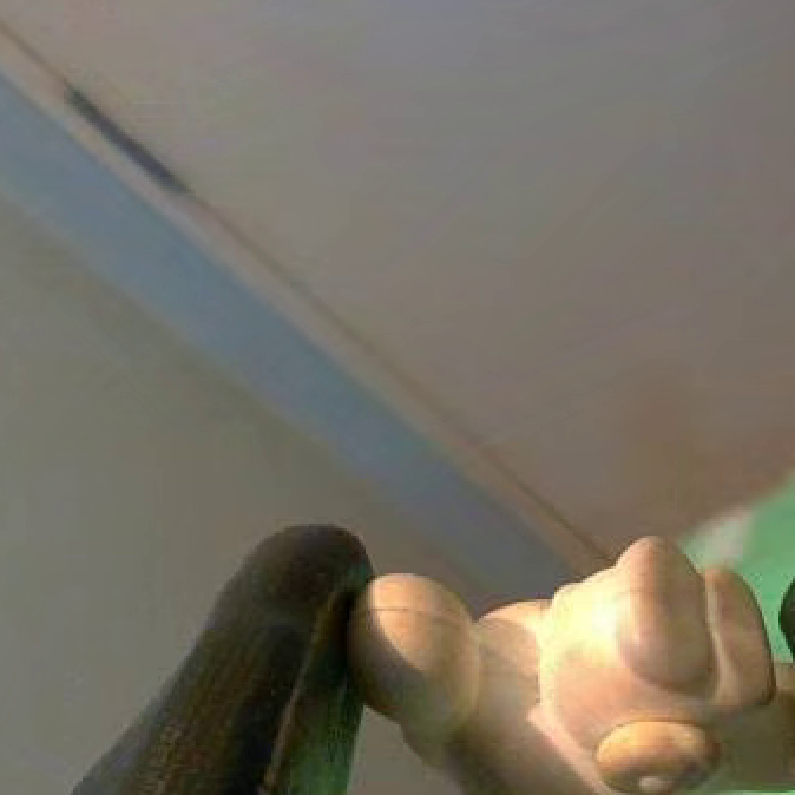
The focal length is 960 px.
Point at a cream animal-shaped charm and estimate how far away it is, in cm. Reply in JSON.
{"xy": [574, 685], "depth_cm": 9.2}
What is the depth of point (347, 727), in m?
0.09
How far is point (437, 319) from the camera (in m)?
0.89
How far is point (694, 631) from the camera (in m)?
0.09
